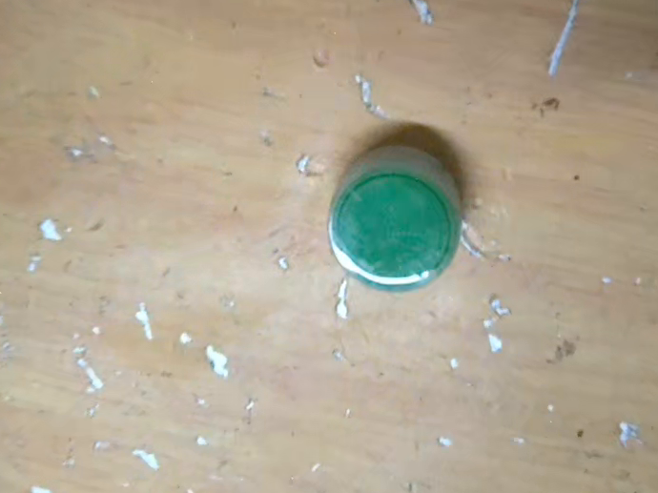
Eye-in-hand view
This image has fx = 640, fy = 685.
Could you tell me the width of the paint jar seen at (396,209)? That'd be about 3.1 centimetres.
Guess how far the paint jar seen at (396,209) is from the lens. 15.3 centimetres from the camera.
